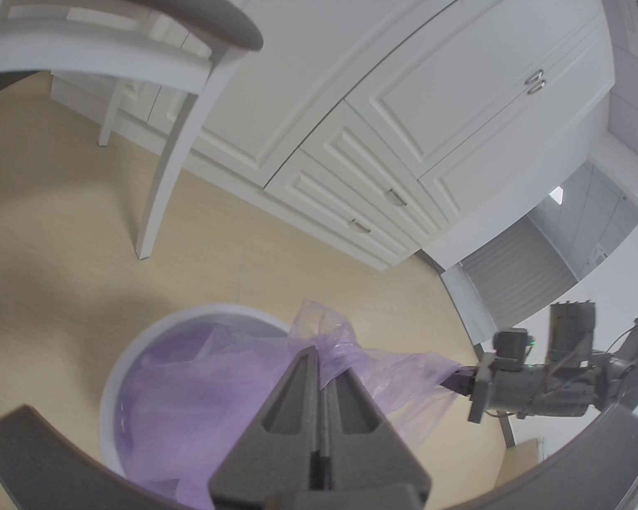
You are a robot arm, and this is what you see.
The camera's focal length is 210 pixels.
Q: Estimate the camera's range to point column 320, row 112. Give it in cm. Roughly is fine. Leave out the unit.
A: 49
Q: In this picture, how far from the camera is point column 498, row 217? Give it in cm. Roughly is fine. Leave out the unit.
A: 181
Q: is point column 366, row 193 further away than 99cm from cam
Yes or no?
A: No.
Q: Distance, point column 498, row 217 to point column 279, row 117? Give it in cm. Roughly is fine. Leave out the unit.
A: 237
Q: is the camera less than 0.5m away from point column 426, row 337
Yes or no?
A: No.
